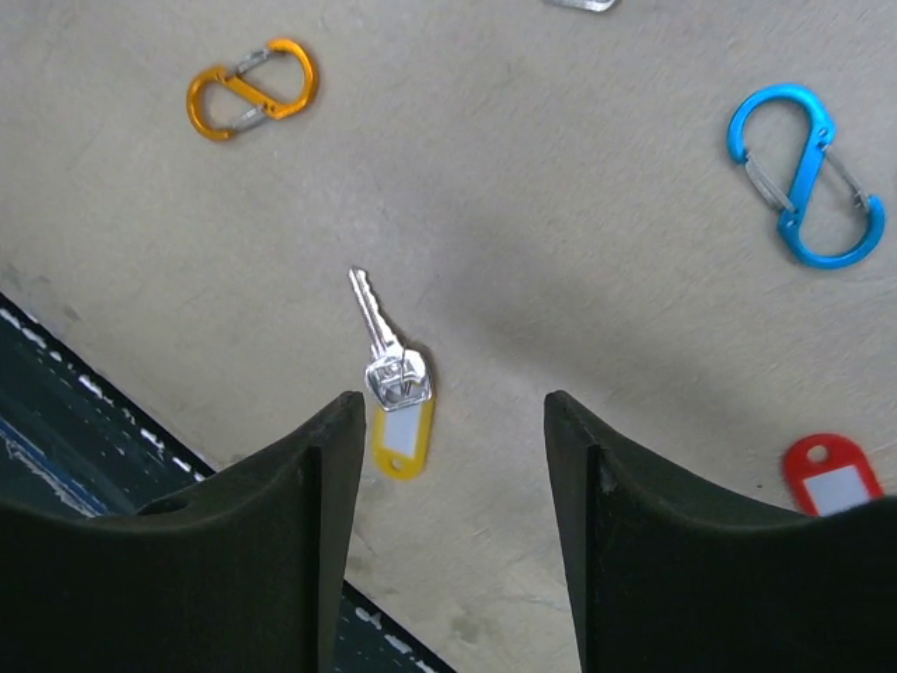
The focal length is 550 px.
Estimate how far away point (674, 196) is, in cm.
15.7
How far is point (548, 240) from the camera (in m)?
0.172
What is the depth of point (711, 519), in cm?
6.5
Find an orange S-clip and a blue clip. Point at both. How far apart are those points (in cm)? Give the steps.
Orange S-clip: pixel (266, 108), depth ≈ 18.4 cm
Blue clip: pixel (820, 139), depth ≈ 13.8 cm
Gap in the image plane ≈ 15.9 cm
Depth gap = 18.4 − 13.8 = 4.6 cm
Straight-line distance = √(gap in the image plane² + depth gap²) = √(15.9² + 4.6²) = 16.6 cm
